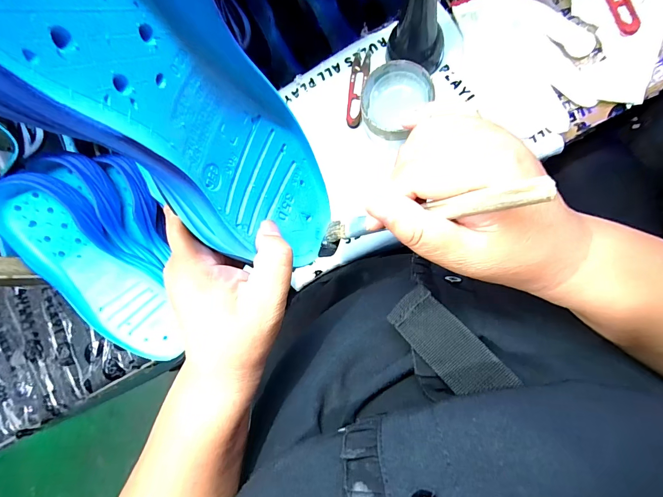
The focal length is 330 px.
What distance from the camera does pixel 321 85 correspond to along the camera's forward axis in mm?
441

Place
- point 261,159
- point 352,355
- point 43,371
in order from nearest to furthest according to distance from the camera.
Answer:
point 261,159 < point 352,355 < point 43,371

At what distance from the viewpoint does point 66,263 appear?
14.18 inches

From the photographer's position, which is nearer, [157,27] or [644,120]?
[157,27]

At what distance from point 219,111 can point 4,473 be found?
1.80 metres

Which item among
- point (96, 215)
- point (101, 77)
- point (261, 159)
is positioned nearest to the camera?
point (101, 77)

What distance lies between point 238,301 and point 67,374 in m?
0.45

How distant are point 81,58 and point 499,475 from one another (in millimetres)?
216

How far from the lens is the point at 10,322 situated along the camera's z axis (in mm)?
495

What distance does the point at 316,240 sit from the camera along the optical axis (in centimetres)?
25.8

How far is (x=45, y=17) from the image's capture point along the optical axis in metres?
0.10

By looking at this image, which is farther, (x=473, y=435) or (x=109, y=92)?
(x=473, y=435)

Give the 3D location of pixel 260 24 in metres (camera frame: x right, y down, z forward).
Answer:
(-0.107, -0.337, 0.503)

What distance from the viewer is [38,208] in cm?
35.1

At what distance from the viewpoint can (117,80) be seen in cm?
12.2

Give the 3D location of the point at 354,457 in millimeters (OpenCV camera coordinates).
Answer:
(10, 91, 146)

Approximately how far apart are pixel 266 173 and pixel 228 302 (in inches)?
3.26

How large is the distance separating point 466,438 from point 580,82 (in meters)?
0.45

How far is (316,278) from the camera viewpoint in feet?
1.43

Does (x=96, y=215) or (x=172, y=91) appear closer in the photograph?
(x=172, y=91)

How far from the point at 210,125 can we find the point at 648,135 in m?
0.64

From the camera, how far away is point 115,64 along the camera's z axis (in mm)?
120

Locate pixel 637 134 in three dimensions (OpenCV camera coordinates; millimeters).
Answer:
(468, -174, 511)
